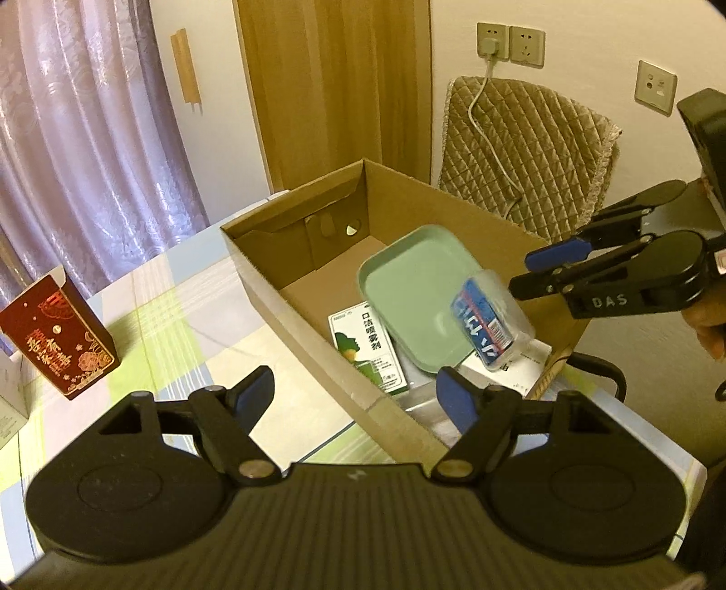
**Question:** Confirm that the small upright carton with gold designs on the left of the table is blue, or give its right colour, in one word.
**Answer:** Red

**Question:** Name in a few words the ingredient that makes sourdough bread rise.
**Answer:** A fermented starter with wild yeast

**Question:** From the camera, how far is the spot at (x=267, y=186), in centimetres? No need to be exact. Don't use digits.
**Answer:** Sixty-seven centimetres.

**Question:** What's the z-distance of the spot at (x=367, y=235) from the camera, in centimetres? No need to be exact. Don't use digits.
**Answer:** Fifty-two centimetres.

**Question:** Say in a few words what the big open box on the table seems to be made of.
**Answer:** Brown corrugated cardboard

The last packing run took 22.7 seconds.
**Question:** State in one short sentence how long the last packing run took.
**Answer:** The last packing run took 22.7 seconds.

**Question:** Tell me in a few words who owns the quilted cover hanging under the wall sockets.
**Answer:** Can't tell from the photo

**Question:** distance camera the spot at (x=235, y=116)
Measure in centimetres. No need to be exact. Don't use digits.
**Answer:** Sixty-two centimetres.

